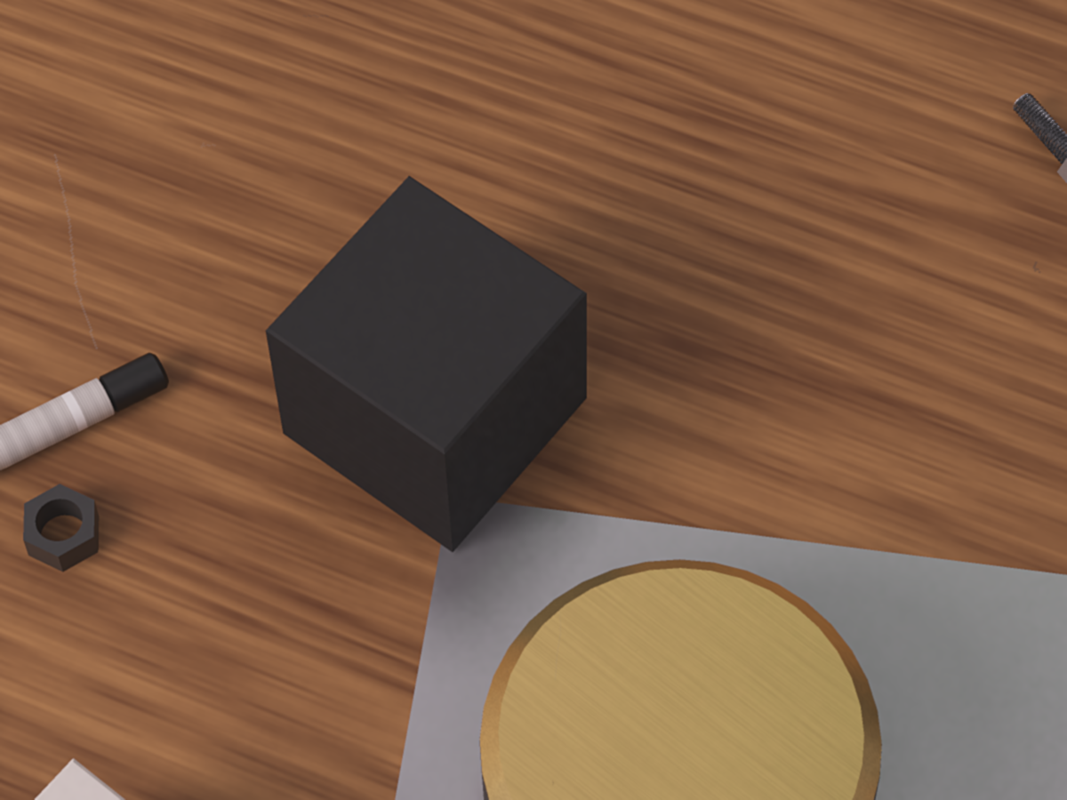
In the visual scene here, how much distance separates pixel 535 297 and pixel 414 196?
0.123ft

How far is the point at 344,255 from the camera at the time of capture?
75.9 centimetres

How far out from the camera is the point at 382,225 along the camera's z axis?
763 millimetres

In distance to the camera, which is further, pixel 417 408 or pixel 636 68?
pixel 636 68

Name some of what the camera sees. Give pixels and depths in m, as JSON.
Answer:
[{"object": "nut", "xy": [55, 508], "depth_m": 0.784}]

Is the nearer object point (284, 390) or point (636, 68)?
point (284, 390)

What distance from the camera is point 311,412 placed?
0.771 m

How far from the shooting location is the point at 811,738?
720 mm

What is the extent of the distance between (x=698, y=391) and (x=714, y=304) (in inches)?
0.94

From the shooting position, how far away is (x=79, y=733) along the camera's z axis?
762 mm

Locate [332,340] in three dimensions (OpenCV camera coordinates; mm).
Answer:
(-44, -13, 749)

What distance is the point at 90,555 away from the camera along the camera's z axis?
78.1cm

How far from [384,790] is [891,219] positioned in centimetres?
18.8

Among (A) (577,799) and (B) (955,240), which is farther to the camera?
(B) (955,240)

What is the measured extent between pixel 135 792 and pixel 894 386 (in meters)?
0.200

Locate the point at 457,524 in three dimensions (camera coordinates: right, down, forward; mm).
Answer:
(-17, 28, 771)

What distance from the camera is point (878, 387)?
0.800 meters

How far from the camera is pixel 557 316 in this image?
0.751 metres
